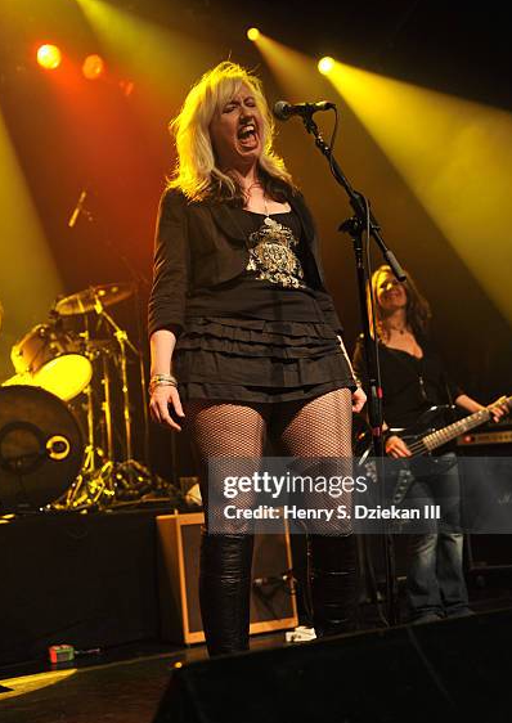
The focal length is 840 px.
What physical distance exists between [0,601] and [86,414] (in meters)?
2.59

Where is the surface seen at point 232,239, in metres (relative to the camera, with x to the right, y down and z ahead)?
(-0.06, -0.30, 2.05)

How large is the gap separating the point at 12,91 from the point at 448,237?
137 inches

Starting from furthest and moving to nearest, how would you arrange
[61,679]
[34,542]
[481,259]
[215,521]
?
[481,259] > [34,542] > [61,679] > [215,521]

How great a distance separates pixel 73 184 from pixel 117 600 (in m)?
3.84

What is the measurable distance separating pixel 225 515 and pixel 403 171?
4789 millimetres

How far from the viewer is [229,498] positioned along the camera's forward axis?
1900 mm

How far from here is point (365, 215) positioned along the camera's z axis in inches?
93.6

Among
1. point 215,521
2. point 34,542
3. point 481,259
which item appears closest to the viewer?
point 215,521

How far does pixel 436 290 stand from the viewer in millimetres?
6316

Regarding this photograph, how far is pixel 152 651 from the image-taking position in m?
3.83

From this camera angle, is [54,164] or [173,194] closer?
[173,194]

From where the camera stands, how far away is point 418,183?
616 cm

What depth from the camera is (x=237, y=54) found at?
20.4 ft

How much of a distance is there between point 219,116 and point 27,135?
4.93 metres

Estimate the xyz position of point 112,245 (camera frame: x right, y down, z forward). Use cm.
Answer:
(-116, -94, 679)

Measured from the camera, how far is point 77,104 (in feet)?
21.5

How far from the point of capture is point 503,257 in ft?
19.3

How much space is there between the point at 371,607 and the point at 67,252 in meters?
3.90

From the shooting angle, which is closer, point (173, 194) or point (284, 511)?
point (173, 194)

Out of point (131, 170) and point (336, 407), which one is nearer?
point (336, 407)

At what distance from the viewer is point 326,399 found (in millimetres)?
1992

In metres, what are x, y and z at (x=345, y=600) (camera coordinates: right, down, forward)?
(0.21, 0.56, 1.95)
